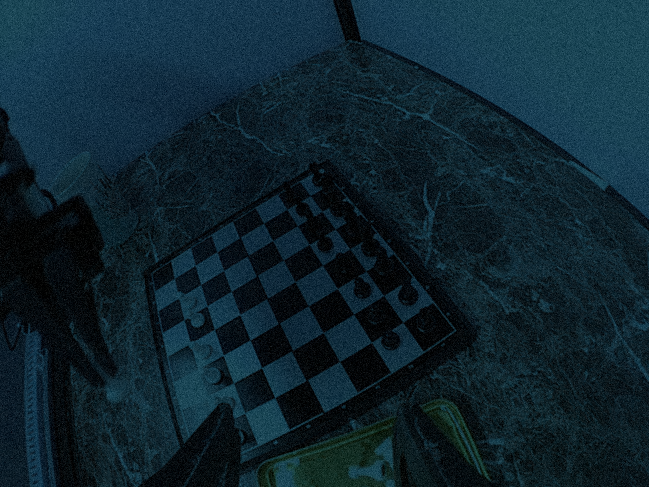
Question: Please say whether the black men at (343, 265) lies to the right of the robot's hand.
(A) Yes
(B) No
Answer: (A) Yes

